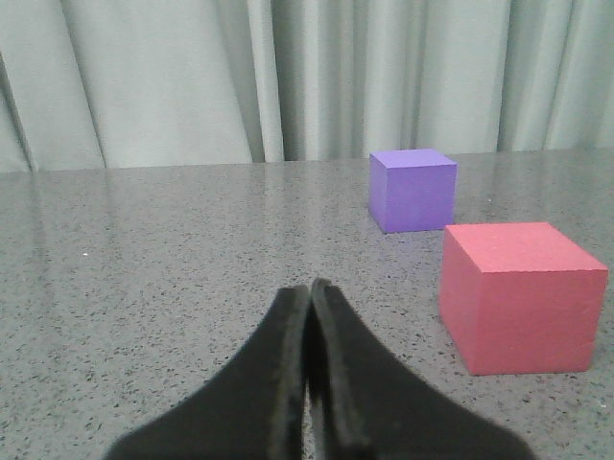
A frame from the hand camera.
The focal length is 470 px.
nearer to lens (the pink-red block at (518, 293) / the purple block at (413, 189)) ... pink-red block
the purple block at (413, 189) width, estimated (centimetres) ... 8.1
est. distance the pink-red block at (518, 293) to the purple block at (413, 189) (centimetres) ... 18.5
